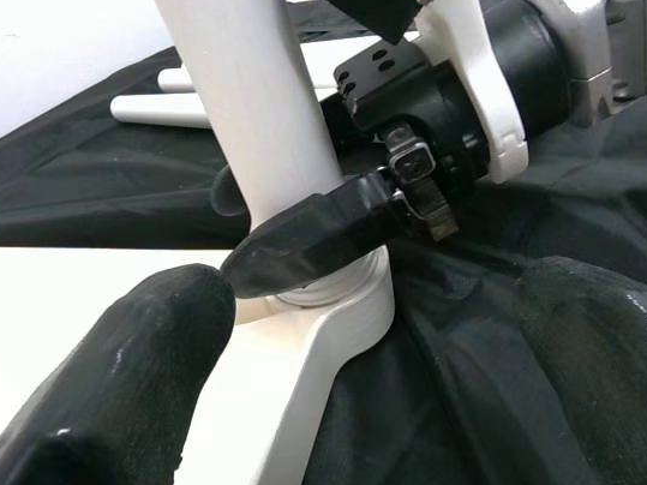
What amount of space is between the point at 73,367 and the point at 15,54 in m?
0.606

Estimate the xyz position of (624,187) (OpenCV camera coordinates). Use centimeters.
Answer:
(14.8, -2.7, 23.6)

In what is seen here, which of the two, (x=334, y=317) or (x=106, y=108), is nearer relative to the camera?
(x=334, y=317)

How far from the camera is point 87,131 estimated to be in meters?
0.485

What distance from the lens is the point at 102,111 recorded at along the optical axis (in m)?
0.504

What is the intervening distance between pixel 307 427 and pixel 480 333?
79 mm

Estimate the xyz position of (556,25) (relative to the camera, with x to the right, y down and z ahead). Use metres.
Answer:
(0.067, -0.062, 0.139)

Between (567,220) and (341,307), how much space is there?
0.130 m

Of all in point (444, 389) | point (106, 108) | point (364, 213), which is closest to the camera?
point (364, 213)

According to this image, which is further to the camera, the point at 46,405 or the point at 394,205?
the point at 394,205

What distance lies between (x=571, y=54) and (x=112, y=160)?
36.4 centimetres

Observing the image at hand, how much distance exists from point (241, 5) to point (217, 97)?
0.025 meters

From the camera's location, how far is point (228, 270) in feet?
0.518

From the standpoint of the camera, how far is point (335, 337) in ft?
0.608

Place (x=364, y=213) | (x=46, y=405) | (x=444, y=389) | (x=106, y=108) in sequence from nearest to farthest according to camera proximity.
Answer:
(x=46, y=405), (x=364, y=213), (x=444, y=389), (x=106, y=108)

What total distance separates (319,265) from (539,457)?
9.4 cm

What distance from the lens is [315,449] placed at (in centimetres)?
17.5

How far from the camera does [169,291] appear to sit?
7.8 cm

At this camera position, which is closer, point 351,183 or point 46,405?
point 46,405

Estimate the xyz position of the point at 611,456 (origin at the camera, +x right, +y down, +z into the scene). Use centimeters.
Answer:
(4.2, 3.1, 6.8)

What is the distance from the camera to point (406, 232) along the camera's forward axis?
14.7 cm

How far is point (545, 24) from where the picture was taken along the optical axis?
14.3 cm

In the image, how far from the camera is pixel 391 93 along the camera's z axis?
146mm
